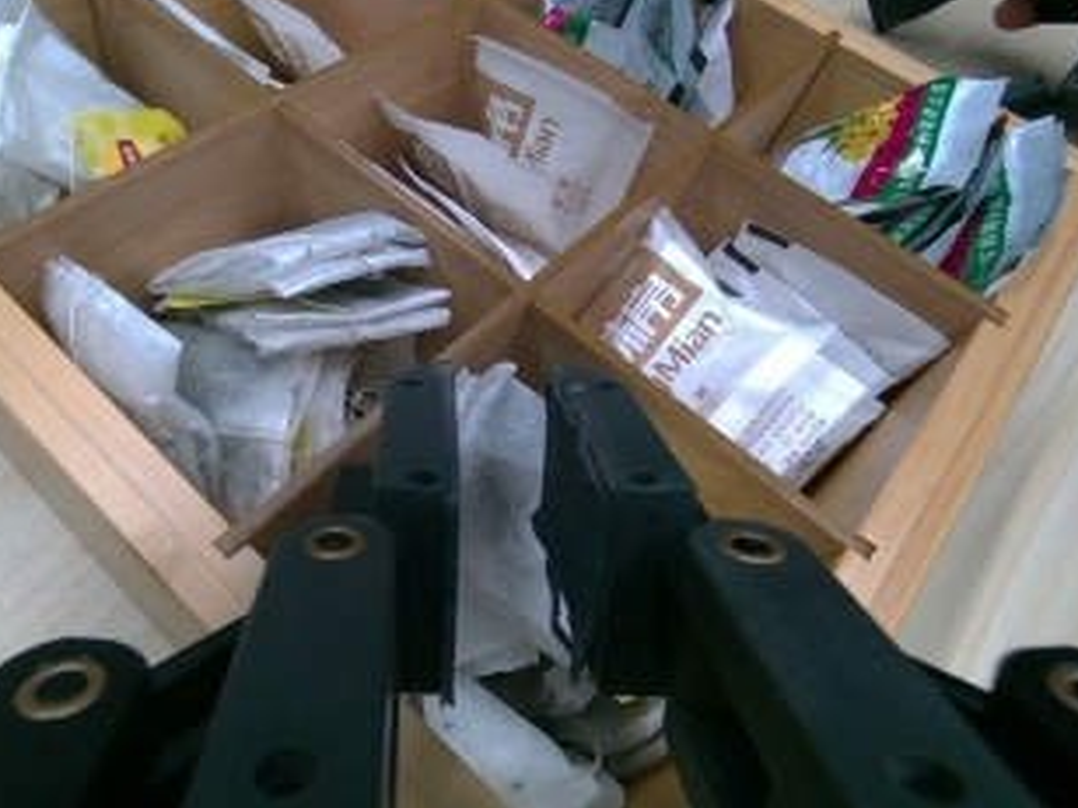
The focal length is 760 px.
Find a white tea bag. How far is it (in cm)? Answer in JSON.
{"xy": [113, 341], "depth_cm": 12.6}
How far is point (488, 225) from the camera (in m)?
0.187
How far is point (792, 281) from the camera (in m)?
0.175
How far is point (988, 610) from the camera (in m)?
0.200
